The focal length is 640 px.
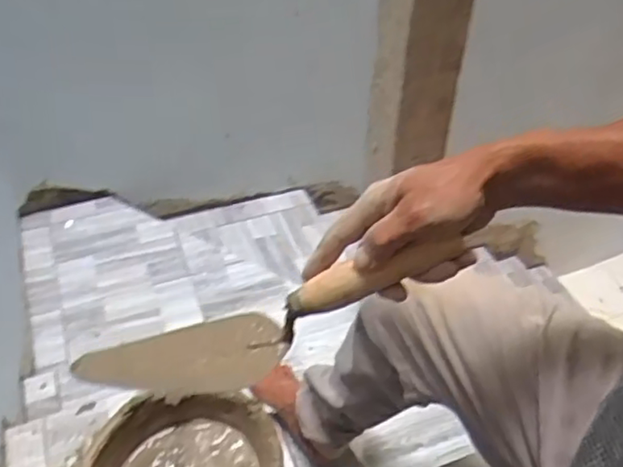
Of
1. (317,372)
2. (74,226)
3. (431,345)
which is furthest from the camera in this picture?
(74,226)

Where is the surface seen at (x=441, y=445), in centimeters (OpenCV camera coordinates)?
(20.6, 33.6, 100.7)

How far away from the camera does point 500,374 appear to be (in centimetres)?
55.6

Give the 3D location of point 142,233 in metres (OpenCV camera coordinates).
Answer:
(-0.587, -0.001, 2.204)

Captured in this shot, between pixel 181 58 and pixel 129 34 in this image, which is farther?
pixel 181 58

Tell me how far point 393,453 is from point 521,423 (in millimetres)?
517

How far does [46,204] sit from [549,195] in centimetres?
207.8

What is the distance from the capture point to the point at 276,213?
8.763 feet

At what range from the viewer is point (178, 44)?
1.686m

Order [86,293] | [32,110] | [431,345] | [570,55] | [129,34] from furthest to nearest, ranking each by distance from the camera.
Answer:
[86,293], [32,110], [129,34], [570,55], [431,345]

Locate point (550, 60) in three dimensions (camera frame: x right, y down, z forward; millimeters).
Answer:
(499, -361, 1327)

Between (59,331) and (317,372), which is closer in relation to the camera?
(317,372)

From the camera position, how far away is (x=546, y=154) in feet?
1.402

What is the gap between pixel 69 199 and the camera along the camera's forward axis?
2.233m

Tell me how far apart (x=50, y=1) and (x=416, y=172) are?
3.814 feet

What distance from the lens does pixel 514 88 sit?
1344mm

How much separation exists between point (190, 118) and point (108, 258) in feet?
1.755

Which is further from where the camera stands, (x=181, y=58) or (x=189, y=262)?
(x=189, y=262)

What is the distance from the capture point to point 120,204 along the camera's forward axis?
91.35 inches

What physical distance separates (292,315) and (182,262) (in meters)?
1.690

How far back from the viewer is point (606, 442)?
0.439 metres

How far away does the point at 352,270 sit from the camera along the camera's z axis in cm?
44.8

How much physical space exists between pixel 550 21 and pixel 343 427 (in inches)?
35.57
